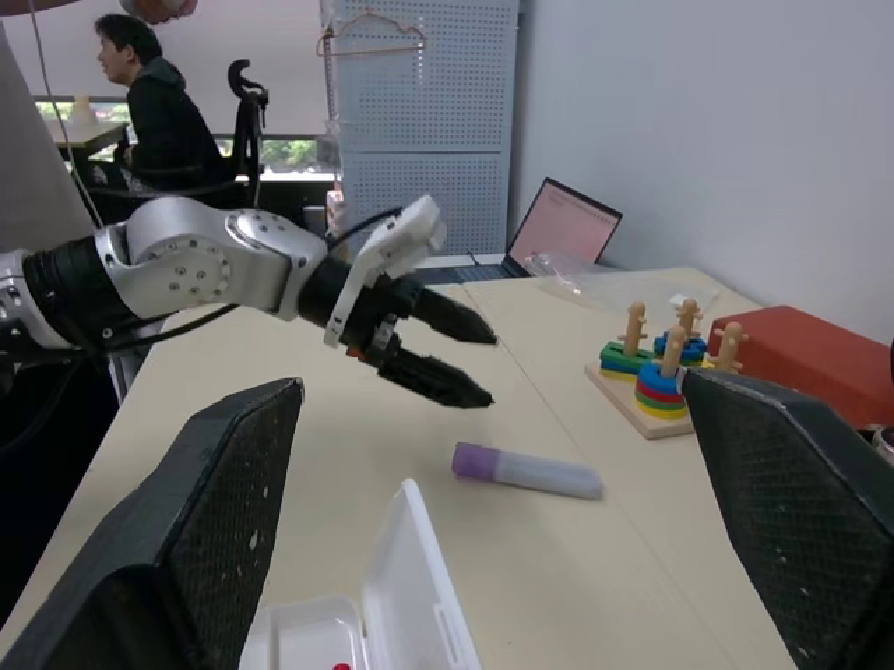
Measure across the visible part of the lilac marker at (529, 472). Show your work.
Actual span: about 11.3 cm
Opposite edges: (455, 458), (603, 487)
Span in the image = sqrt((603 - 455)^2 + (487 - 458)^2) = 151 px
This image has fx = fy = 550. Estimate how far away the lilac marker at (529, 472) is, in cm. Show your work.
Distance = focal length * actual span / span in the image = 550 * 11.3 / 151 = 41.2 cm
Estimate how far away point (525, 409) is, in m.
0.521
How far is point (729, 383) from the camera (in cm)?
8.8
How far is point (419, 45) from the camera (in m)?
1.345
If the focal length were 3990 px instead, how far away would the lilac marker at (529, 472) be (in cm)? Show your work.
Distance = focal length * actual span / span in the image = 3990 * 11.3 / 151 = 298.6 cm
